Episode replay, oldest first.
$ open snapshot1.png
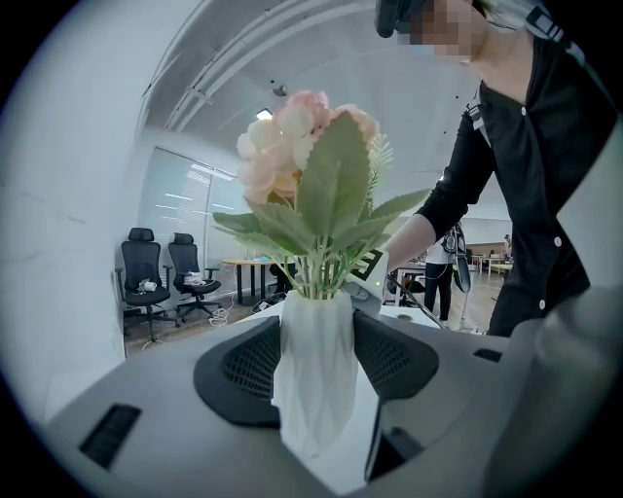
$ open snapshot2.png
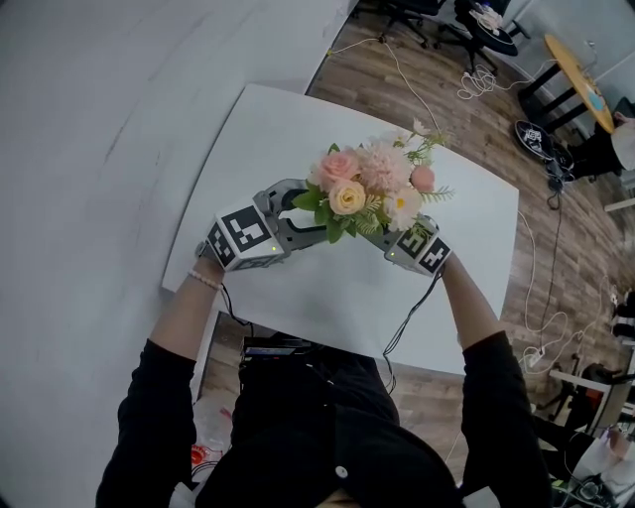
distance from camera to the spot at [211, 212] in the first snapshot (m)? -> About 2.238 m.
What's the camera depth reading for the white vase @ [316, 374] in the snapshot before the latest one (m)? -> It's roughly 0.078 m from the lens.
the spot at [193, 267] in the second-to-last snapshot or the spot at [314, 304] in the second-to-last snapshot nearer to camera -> The spot at [314, 304] in the second-to-last snapshot is in front.
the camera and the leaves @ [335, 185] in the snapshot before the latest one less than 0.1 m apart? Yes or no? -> Yes
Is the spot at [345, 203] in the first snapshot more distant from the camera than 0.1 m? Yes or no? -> No
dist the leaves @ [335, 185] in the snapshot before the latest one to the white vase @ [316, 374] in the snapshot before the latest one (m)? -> They're about 0.116 m apart.
